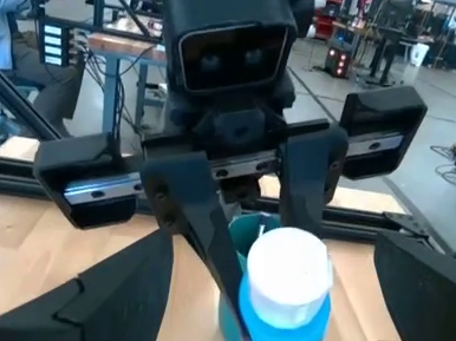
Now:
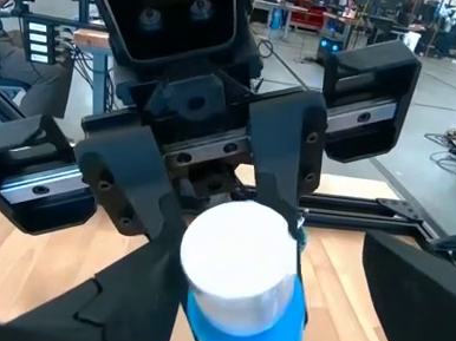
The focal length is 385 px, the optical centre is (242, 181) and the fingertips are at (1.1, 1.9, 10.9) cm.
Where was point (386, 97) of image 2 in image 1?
[395, 130]
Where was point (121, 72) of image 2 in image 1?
[175, 99]
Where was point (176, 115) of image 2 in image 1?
[222, 139]
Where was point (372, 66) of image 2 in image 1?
[386, 109]
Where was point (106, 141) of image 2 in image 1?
[168, 161]
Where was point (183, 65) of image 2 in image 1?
[230, 96]
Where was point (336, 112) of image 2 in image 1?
[352, 141]
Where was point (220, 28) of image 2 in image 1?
[264, 69]
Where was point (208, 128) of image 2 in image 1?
[244, 148]
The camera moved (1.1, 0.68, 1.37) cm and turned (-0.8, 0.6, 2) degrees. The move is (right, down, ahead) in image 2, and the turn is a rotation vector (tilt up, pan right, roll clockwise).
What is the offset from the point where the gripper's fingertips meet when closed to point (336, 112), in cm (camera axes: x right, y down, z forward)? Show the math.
Match in image 1: (352, 141)
Lens distortion: small
Without the rotation = (352, 141) rotated by (0.8, -0.6, -2) degrees = (346, 132)
Parallax in y = 132 - 112 = 20 px
Pixels from centre = 132 - 181 = -49 px
Depth = (focal length * move down - pixels from centre * move ahead) / parallax = (385 * 0.68 - (-49) * 1.37) / 20 = (261.8 - (-67.13)) / 20 = 328.93 / 20 = 16.4 cm
Right of the camera = (x - centre x) * depth / focal length = (336 - 242) * 16.4 / 385 = 4.0 cm
Down from the camera = (y - centre y) * depth / focal length = (112 - 181) * 16.4 / 385 = -2.9 cm
From the fingertips = (right, down, depth) - fingertips = (4.0, -2.9, 16.4) - (1.1, 1.9, 10.9) = (2.9, -4.8, 5.5) cm
Is that point where the fingertips would close? no
